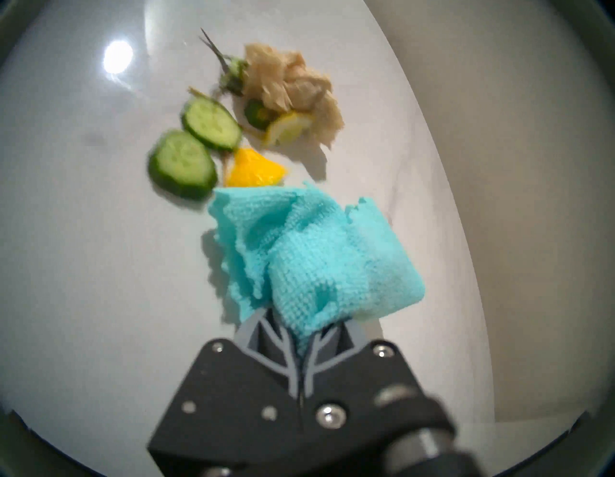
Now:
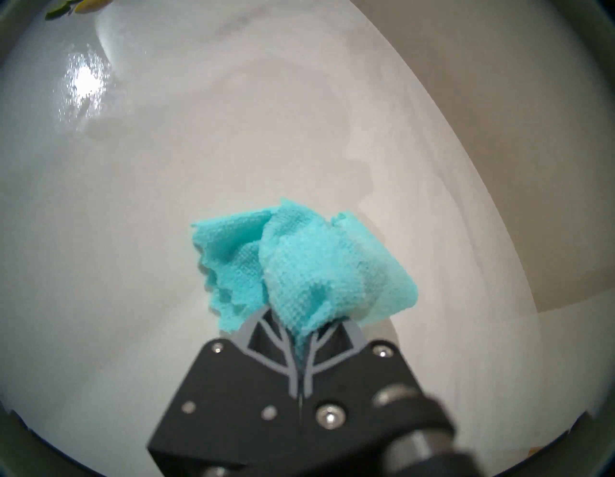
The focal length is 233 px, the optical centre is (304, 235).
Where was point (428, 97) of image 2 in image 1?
[464, 237]
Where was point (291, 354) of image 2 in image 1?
on the gripper
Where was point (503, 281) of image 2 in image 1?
[481, 422]
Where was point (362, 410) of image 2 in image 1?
on the gripper
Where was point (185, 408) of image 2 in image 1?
on the gripper
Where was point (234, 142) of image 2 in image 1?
hidden
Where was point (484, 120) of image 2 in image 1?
[500, 260]
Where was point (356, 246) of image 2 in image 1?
moved
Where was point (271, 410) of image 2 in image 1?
on the gripper
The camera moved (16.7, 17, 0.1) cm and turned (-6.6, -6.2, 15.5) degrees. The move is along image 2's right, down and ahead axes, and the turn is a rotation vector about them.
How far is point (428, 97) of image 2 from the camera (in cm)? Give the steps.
Match in image 1: (464, 237)
Lens distortion: too large to triangulate
Estimated depth ≈ 55.5 cm
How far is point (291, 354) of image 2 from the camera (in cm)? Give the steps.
Match in image 1: it moves with the camera, so can't triangulate
Estimated depth ≈ 7.4 cm
